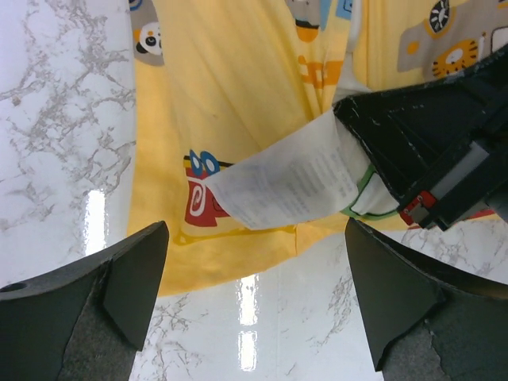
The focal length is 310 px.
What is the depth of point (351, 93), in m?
0.191
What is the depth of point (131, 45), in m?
0.241
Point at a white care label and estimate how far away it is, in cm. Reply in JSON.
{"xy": [297, 182], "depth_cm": 16.3}
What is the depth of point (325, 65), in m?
0.160
